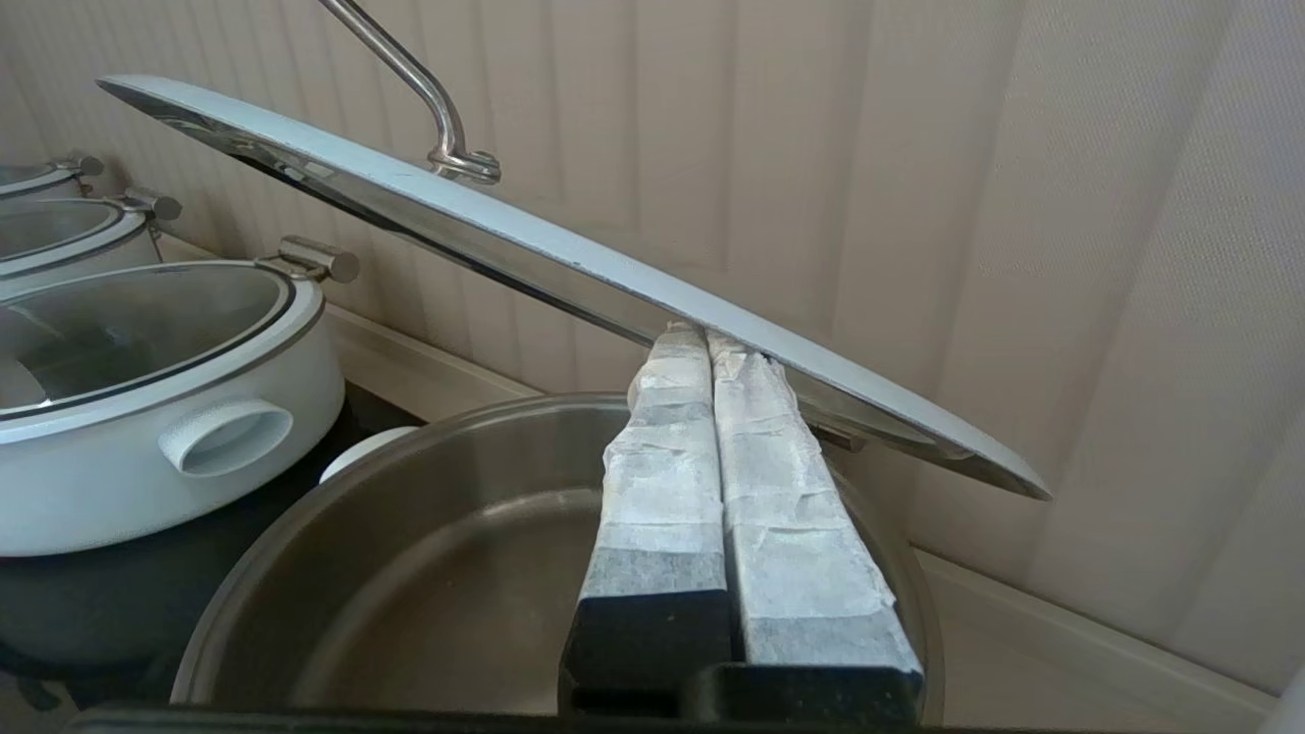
Which way should I slide the crop box to centre the pot seen at column 174, row 383, left or right?
a: left b: right
a
Which side, right or left, should the arm veer to deliberately nudge the lid?
a: left b: right
a
Which of the image's two halves, left or right, should you print if you want the handle out of the print?
a: right b: left
a
